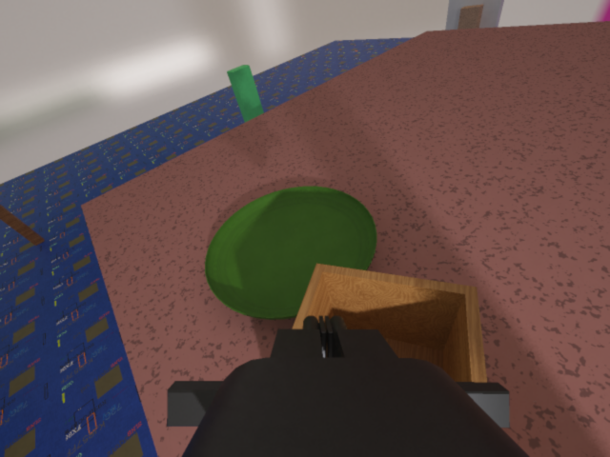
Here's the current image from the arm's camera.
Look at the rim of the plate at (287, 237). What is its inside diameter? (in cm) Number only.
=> 27.6
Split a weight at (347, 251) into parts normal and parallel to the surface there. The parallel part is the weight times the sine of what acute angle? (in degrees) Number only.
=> 0
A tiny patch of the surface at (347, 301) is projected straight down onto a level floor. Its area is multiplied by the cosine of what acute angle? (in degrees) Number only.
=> 90
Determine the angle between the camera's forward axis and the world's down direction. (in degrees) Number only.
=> 48
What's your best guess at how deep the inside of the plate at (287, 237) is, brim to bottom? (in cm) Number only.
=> 2.4
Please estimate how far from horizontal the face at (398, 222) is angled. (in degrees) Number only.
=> 0
